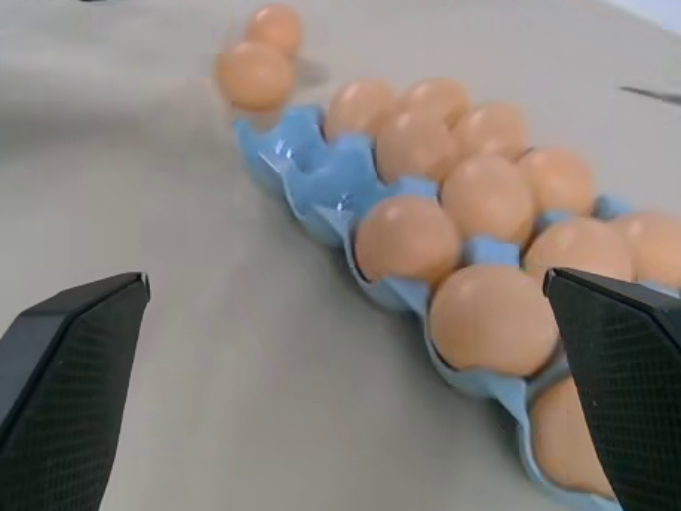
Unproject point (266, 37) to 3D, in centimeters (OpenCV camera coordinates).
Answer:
(-5.3, -15.4, 41.0)

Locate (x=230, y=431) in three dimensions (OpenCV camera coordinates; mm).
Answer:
(-37, 58, 195)

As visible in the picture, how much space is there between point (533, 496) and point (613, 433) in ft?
0.425

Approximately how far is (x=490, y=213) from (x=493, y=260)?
22mm

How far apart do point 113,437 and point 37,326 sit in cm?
2.3

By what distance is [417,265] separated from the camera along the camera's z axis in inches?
8.66

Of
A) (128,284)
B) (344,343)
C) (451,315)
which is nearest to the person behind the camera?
(128,284)

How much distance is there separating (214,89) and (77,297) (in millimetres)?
328

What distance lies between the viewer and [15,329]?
0.232 ft

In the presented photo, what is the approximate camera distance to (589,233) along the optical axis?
0.222m

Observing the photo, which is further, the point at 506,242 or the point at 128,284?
the point at 506,242

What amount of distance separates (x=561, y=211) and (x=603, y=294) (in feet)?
0.639

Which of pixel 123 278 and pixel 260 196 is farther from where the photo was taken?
pixel 260 196

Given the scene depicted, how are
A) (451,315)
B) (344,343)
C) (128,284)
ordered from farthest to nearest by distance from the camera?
(344,343), (451,315), (128,284)

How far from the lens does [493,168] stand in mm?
248

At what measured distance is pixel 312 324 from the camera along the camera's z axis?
24.2 cm

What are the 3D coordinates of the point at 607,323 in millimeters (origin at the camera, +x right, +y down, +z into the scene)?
(39, 10, 86)

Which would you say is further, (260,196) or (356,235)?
(260,196)

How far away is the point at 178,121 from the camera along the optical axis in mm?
346

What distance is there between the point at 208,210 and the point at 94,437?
217 mm

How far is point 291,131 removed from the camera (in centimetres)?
29.7

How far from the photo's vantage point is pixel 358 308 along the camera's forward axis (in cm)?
25.4

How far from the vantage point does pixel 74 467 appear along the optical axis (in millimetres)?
70
